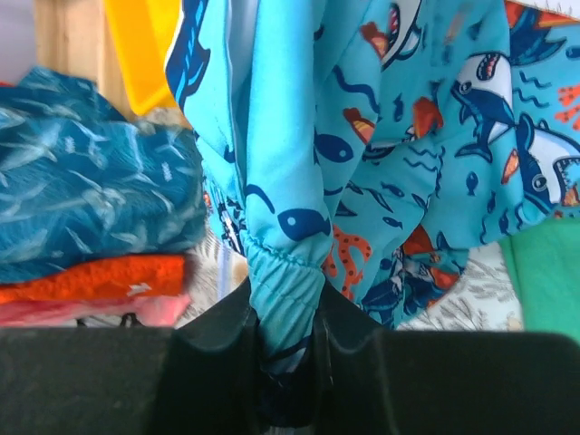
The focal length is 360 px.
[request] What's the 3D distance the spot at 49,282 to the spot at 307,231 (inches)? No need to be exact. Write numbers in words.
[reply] Seventeen inches
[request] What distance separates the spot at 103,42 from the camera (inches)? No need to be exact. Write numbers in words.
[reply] Twenty inches
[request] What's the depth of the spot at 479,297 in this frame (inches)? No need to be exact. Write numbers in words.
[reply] Twelve inches
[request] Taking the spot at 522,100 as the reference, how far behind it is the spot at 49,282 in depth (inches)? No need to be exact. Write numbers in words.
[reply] Seven inches
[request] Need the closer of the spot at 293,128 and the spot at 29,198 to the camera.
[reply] The spot at 293,128
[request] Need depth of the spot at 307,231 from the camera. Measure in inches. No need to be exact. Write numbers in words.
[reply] Four inches
